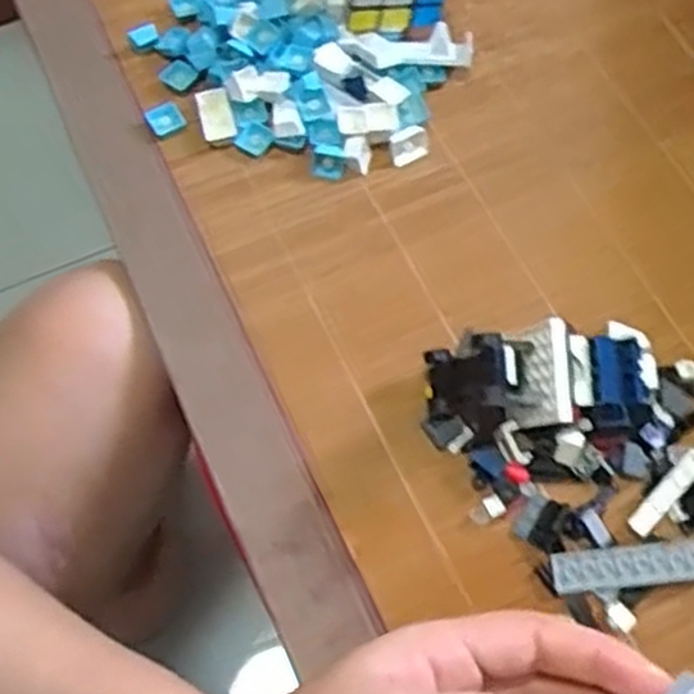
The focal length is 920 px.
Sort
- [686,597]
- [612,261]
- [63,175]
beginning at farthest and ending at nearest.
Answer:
[63,175], [612,261], [686,597]

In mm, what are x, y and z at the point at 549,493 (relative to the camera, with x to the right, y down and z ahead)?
(98, 70, 453)

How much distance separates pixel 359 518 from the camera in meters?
0.455

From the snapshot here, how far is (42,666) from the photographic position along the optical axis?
330mm

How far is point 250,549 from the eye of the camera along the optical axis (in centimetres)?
44.8

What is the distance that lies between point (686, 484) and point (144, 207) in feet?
1.023

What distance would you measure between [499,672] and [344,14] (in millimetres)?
394

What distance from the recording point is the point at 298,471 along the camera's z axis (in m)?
0.461

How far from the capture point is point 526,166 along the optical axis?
53.2 centimetres

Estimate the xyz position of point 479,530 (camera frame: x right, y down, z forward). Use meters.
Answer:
(0.063, 0.088, 0.449)

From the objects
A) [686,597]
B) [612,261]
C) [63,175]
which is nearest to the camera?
[686,597]

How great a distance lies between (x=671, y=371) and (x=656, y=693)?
8.08 inches

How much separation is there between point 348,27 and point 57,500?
1.061 ft

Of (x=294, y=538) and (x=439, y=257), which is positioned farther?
(x=439, y=257)

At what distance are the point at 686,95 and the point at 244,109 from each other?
0.887 feet

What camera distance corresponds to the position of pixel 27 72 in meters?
1.038

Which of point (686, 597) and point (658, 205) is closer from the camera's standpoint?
point (686, 597)

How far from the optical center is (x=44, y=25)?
1.880ft

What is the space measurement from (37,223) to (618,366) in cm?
97.1

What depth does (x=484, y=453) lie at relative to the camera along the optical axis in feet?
1.499

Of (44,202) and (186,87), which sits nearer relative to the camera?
(186,87)

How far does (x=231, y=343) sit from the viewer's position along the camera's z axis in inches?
18.64

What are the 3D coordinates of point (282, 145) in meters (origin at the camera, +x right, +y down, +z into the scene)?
(-0.037, -0.118, 0.528)
